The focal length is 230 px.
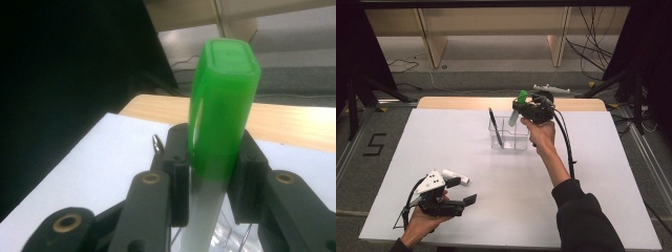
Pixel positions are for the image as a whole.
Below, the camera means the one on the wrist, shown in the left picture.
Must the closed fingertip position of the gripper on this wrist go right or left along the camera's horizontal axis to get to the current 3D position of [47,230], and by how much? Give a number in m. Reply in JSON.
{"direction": "left", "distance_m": 0.046}

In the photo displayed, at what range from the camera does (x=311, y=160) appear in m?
0.263

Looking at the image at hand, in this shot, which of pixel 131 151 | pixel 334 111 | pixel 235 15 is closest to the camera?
pixel 334 111

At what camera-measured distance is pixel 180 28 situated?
1.743 metres

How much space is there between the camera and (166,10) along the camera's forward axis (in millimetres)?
1703

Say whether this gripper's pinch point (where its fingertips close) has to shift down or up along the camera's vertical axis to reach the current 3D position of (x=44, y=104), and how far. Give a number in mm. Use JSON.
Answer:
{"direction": "up", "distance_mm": 102}

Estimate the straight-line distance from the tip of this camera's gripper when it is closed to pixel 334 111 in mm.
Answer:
312

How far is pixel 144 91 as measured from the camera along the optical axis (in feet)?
4.995

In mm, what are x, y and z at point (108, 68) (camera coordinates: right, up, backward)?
(-324, 317, -1290)

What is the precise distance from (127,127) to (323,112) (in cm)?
35.0

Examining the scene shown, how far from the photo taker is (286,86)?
1.361 metres

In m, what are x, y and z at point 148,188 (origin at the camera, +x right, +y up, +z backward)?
(-0.005, -0.018, -0.066)

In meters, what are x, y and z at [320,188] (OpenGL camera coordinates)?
(0.168, -0.069, -0.237)

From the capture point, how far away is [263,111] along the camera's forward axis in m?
0.379

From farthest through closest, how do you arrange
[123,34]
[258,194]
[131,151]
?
1. [123,34]
2. [131,151]
3. [258,194]

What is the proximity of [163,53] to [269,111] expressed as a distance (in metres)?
1.067

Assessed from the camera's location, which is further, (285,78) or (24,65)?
(285,78)

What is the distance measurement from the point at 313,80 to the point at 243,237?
139.1cm

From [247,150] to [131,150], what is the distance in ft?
1.159

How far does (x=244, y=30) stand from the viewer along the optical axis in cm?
177.7

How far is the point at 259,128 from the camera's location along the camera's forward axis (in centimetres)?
35.7

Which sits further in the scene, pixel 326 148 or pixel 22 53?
pixel 22 53

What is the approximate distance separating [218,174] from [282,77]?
5.158 ft

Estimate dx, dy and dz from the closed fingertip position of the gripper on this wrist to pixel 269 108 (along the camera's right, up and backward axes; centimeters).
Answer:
(15.7, 3.6, -26.8)

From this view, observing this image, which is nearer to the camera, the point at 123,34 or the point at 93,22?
the point at 93,22

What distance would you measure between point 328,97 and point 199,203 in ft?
4.612

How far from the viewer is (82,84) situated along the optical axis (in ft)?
3.859
